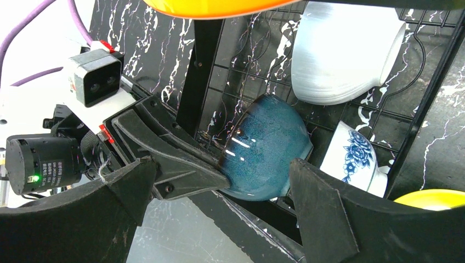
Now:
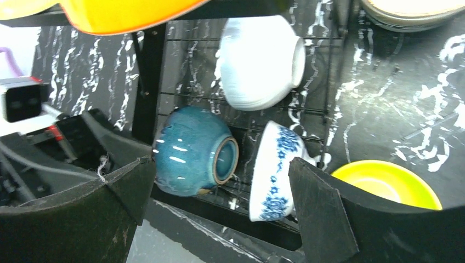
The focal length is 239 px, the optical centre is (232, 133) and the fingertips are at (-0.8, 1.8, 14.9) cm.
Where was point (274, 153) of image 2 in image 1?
[341, 164]
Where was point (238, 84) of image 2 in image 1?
[315, 75]
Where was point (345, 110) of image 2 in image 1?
[435, 119]
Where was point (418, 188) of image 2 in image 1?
out of view
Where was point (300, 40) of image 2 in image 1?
[403, 26]
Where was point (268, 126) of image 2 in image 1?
[337, 129]
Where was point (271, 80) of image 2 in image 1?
[354, 75]
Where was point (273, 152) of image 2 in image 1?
[341, 163]
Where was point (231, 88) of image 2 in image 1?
[304, 78]
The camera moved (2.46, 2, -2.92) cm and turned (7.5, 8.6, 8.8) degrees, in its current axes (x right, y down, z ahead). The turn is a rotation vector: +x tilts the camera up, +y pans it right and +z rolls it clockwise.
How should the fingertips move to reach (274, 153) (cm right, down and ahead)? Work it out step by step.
Match in image 1: (341, 164)
Lens distortion: small
Without the rotation = (341, 164) rotated by (-7.5, -8.6, -8.8) degrees = (308, 180)
Shift in x = 308 - 274 = 34 px
Pixels from centre = 308 - 232 = 76 px
Depth = (focal length · move right - pixels from centre · move ahead) / shift = (239 · 2.46 - 76 · (-2.92)) / 34 = (587.94 - (-221.92)) / 34 = 809.86 / 34 = 23.8 cm
Right of the camera = (x - centre x) · depth / focal length = (274 - 232) · 23.8 / 239 = 4.2 cm
Down from the camera = (y - centre y) · depth / focal length = (153 - 133) · 23.8 / 239 = 2.0 cm
Offset = (right, down, depth) - fingertips = (4.2, 2.0, 23.8) - (-0.8, 1.8, 14.9) = (5.0, 0.2, 8.9) cm
Is that point where the fingertips would close? no
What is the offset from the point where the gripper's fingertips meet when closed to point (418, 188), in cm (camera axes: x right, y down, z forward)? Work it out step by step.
Match in image 1: out of view, so can't triangulate
Estimated depth ≈ 23.7 cm
Right of the camera ≈ 18.7 cm
Down from the camera ≈ 5.5 cm
Offset = (right, down, depth) - fingertips = (18.7, 5.5, 23.7) - (-0.8, 1.8, 14.9) = (19.5, 3.7, 8.8) cm
Is that point where the fingertips would close? no
